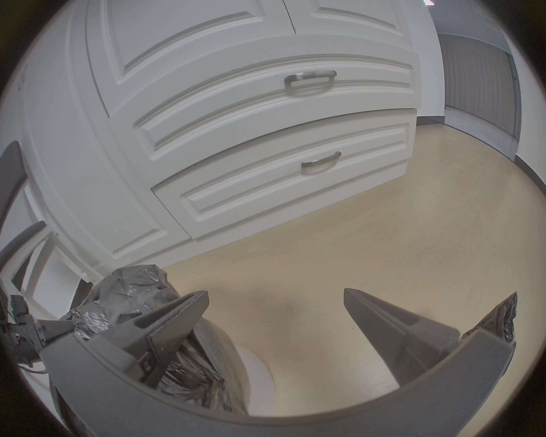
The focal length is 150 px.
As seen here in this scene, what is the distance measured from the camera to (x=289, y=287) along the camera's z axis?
309 millimetres

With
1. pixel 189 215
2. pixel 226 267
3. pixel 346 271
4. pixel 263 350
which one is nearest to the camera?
pixel 263 350

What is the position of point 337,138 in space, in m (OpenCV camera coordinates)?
(0.153, -0.192, 0.309)

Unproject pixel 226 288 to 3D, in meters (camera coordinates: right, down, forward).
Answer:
(-0.119, 0.178, 0.347)

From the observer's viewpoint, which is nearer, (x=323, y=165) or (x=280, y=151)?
(x=280, y=151)

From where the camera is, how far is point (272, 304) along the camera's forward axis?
29.2cm

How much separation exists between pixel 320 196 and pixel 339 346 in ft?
1.205

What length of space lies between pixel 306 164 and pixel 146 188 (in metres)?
0.379

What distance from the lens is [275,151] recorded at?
0.988 ft

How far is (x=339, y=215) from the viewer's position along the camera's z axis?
413 mm

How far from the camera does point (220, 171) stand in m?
0.299

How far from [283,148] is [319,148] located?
0.091m

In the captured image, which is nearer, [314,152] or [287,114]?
[287,114]

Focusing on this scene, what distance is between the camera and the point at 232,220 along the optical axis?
0.387 m

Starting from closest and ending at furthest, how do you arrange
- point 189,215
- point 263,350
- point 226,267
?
1. point 263,350
2. point 189,215
3. point 226,267

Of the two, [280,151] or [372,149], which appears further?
[372,149]

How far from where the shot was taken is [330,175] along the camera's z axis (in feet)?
1.219

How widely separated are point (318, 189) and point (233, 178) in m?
0.226

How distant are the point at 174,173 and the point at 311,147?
1.006 ft

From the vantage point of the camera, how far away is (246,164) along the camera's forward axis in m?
0.304

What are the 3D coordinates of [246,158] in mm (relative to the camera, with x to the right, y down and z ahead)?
(-56, -126, 297)

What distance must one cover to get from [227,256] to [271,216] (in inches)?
7.06

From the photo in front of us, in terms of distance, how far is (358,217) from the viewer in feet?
1.275
